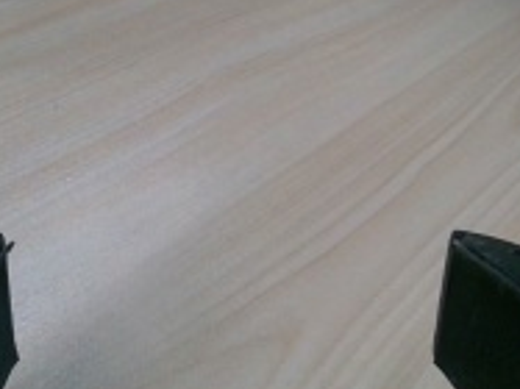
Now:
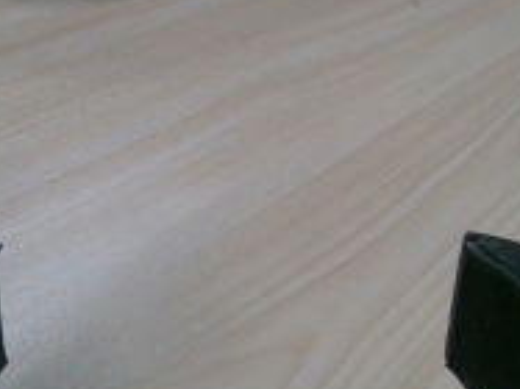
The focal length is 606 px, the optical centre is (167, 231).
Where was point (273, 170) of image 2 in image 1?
[255, 156]
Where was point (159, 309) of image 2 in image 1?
[138, 305]
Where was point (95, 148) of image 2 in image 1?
[69, 142]
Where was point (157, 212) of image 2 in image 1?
[134, 205]
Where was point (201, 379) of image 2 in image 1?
[183, 374]
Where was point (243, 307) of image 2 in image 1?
[226, 298]
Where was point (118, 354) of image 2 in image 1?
[96, 352]
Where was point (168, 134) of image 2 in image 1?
[144, 124]
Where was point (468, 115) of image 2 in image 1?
[459, 89]
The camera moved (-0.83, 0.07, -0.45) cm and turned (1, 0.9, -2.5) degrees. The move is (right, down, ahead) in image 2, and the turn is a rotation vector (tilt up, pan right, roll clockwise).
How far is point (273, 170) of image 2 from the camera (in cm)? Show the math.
In image 1: (255, 156)
Lens distortion: small
Without the rotation = (255, 156) rotated by (-1, -0.9, 2.5) degrees = (248, 171)
Disparity in x = 248 − 273 = -25 px
Pixels from centre = 248 − 167 = 81 px
Depth = (focal length × move right − pixels from centre × move ahead) / disparity = (606 × (-0.83) − 81 × (-0.45)) / (-25) = (-502.98 − (-36.45)) / (-25) = -466.53 / (-25) = 18.7 cm
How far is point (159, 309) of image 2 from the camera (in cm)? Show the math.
In image 1: (138, 305)
Lens distortion: small
Without the rotation = (138, 305) rotated by (-1, -0.9, 2.5) degrees = (125, 314)
Disparity in x = 125 − 159 = -34 px
Pixels from centre = 125 − 167 = -42 px
Depth = (focal length × move right − pixels from centre × move ahead) / disparity = (606 × (-0.83) − (-42) × (-0.45)) / (-34) = (-502.98 − 18.9) / (-34) = -521.88 / (-34) = 15.3 cm
